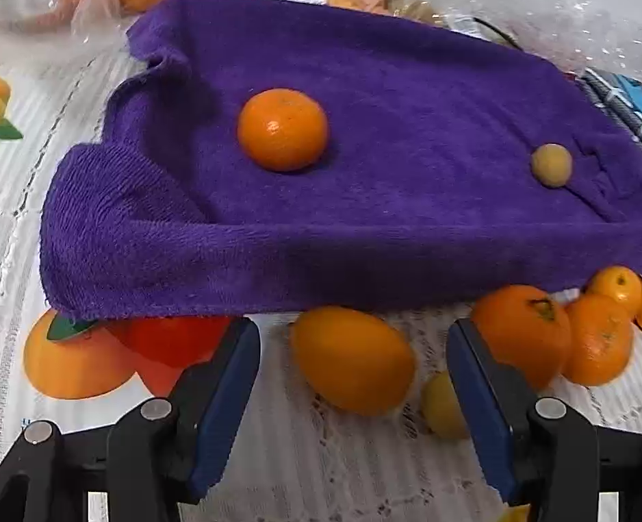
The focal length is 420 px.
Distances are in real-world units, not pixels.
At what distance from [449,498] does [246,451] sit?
0.227ft

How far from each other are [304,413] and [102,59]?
24.3 centimetres

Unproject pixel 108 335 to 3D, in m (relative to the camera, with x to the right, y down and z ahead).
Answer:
(-0.074, 0.027, 0.131)

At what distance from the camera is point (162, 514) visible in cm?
5.4

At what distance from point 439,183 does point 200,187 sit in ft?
0.397

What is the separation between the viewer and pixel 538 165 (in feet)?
0.760

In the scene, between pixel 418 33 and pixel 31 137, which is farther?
pixel 418 33

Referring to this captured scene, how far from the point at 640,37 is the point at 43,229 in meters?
0.722

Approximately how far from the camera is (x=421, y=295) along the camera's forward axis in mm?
158

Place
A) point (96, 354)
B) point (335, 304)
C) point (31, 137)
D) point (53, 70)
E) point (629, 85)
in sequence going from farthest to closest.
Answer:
point (629, 85) > point (53, 70) > point (31, 137) > point (335, 304) > point (96, 354)

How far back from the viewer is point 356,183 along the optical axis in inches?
7.77

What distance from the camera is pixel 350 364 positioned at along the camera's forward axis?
0.120 metres

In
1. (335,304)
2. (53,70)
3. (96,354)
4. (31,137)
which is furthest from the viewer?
(53,70)

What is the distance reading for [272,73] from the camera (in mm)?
243

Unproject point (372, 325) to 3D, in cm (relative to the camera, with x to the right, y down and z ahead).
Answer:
(1.5, 2.0, 12.6)

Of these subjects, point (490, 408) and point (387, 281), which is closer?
point (490, 408)

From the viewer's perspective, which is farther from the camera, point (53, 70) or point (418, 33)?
point (418, 33)

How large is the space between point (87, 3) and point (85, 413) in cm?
22.2

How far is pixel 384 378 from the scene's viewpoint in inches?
4.72

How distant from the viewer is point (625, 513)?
0.055 meters

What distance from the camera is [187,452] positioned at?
7.0 centimetres

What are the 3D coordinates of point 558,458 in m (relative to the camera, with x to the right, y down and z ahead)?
(0.041, 0.036, 0.060)

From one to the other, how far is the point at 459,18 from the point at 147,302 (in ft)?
1.127
